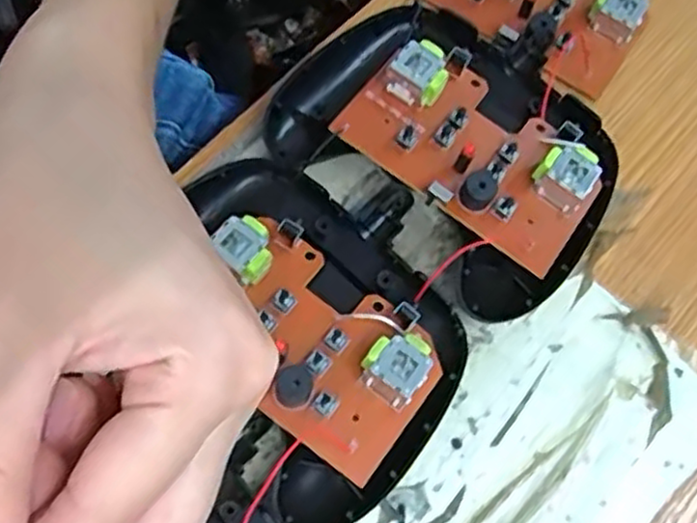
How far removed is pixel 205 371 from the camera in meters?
0.14

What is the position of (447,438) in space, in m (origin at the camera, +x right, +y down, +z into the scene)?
(0.035, 0.062, 0.255)

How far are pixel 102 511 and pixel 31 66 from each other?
0.10 meters

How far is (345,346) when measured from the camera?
243 mm

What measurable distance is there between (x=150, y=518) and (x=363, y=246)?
14.0cm

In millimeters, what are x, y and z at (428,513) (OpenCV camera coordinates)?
(27, 86, 248)

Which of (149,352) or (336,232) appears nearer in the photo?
(149,352)

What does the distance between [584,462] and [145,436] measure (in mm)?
172

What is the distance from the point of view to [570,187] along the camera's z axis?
25.4cm

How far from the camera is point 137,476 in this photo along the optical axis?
13.4cm

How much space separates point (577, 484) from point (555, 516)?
0.01 metres

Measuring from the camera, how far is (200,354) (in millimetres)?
139

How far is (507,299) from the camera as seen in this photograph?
25.4cm

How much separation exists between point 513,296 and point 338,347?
6.4 cm

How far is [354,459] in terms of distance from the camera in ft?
0.76

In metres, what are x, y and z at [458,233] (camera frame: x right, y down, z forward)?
(0.041, -0.011, 0.274)

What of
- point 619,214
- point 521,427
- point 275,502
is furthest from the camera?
point 619,214

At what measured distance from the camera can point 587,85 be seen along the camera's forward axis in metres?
0.30

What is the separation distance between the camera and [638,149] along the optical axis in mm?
299

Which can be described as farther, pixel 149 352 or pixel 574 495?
pixel 574 495

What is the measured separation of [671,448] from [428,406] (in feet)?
0.29

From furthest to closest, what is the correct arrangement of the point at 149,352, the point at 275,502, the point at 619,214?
the point at 619,214 > the point at 275,502 > the point at 149,352

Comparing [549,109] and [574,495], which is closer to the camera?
[574,495]
